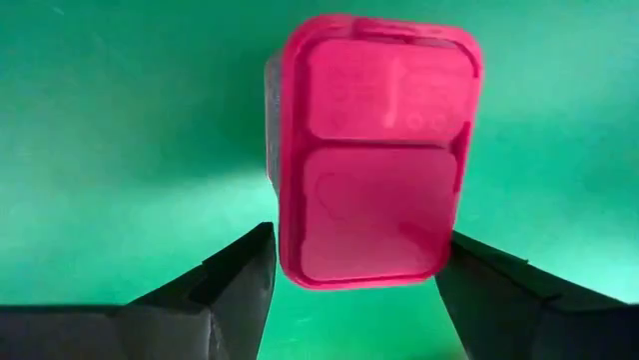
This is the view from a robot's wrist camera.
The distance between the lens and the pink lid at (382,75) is 71 mm.
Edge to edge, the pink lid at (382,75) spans 46 mm.
